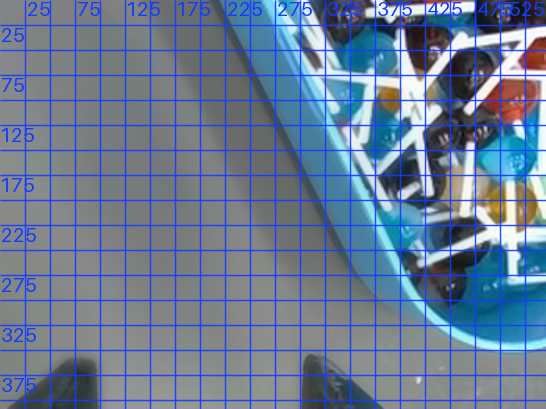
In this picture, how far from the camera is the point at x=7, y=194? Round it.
21 cm.
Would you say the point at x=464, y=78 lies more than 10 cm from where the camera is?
Yes.
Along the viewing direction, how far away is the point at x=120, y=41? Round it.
22 cm.
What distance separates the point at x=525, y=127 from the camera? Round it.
24 cm.
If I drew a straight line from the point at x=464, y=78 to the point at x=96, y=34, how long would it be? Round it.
11 cm.
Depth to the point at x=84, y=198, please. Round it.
22 cm.
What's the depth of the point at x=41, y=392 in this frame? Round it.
12 cm.
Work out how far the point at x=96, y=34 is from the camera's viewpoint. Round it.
22 cm.
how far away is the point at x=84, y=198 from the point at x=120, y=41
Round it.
5 cm.
